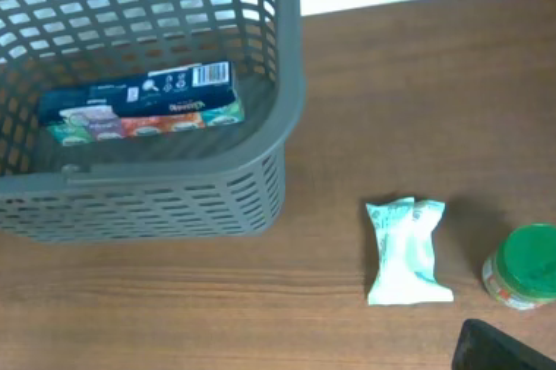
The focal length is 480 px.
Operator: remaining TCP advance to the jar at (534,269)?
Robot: approx. 281 millimeters
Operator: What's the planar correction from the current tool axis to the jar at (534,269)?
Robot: 291 millimeters right, then 187 millimeters down
